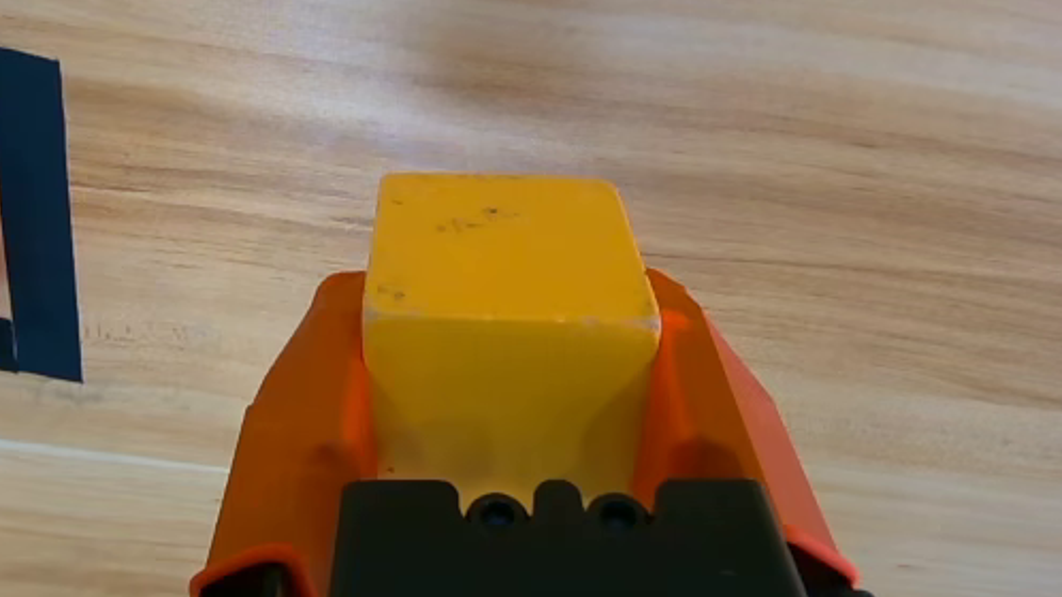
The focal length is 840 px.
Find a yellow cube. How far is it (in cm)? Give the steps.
Position in the image: (512, 325)
Edges: (365, 340), (657, 340)
Apparent size = 657 - 365 = 292 px
True size ≈ 3.9 cm
Depth = focal length × true size / apparent size = 840 × 3.9 / 292 = 11.2 cm
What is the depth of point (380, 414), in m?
0.121
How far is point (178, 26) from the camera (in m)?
0.209
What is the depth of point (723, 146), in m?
0.221
